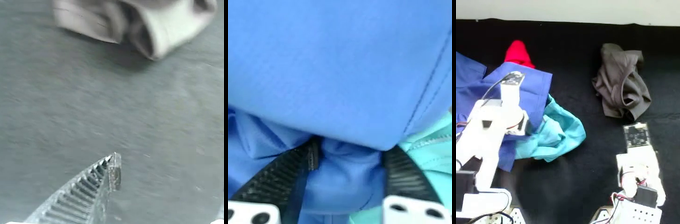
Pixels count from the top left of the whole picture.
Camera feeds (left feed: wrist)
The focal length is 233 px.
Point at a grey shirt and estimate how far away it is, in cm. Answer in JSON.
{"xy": [135, 21], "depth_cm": 18.0}
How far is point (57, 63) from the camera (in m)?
0.162
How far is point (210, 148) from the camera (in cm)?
17.7
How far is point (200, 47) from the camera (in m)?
0.196
